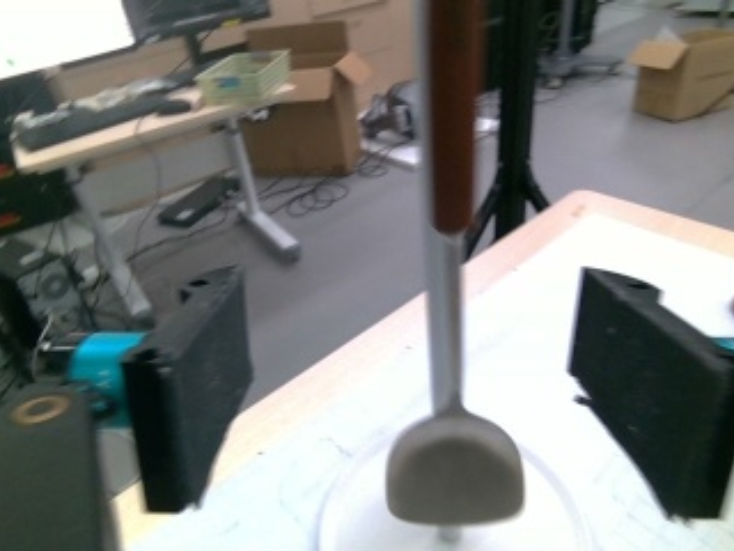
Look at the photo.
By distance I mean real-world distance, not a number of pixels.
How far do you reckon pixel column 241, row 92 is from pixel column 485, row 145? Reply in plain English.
The distance separating pixel column 241, row 92 and pixel column 485, row 145 is roughly 1550 mm.
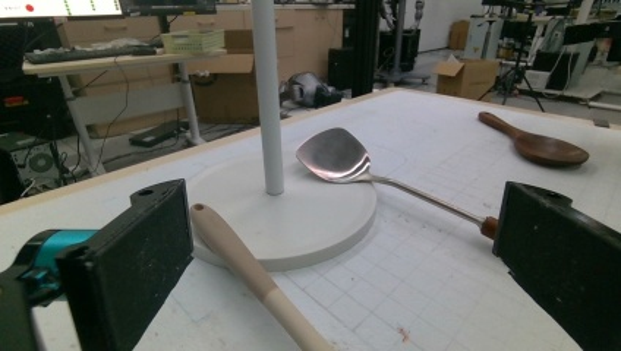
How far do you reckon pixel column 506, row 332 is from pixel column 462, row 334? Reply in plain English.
The distance separating pixel column 506, row 332 and pixel column 462, row 334 is roughly 28 mm.
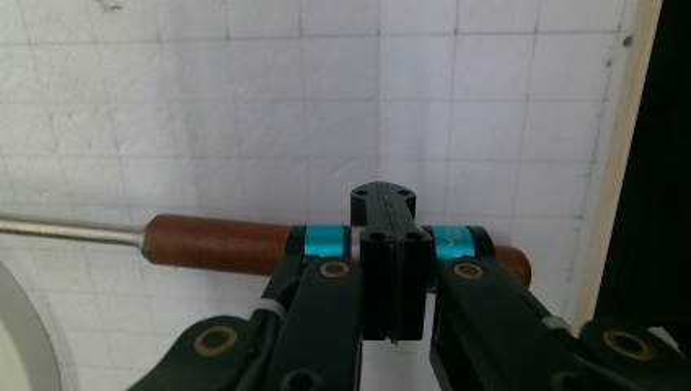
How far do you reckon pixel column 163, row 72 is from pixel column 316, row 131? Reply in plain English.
The distance separating pixel column 163, row 72 and pixel column 316, row 131 is roughly 55 mm.
